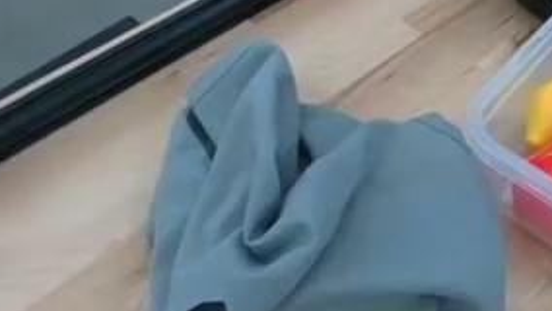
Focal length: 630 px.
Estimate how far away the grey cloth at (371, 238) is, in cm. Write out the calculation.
True size ~ 18.4 cm
Edges: (150, 228), (504, 245)
Apparent size = sqrt((504 - 150)**2 + (245 - 228)**2) = 354 px
Distance = focal length * true size / apparent size = 630 * 18.4 / 354 = 32.7 cm
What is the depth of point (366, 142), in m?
0.341
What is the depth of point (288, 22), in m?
0.457
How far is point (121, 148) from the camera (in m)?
0.389
